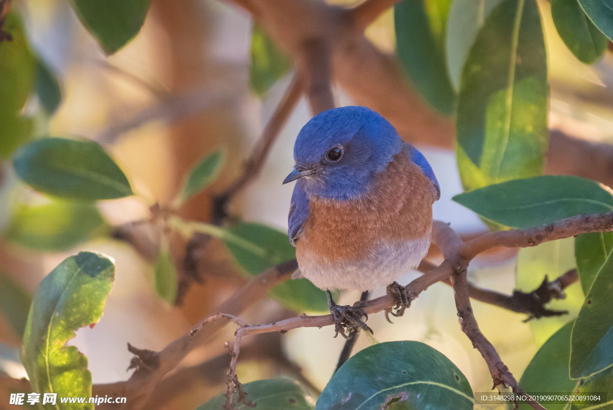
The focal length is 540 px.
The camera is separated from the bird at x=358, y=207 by 25.3 cm.
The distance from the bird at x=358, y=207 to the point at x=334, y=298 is 6.6 cm.
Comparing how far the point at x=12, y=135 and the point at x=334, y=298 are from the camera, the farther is the point at x=12, y=135.
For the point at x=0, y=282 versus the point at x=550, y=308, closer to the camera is the point at x=550, y=308.
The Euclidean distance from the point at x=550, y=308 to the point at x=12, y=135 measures 35.3 cm.
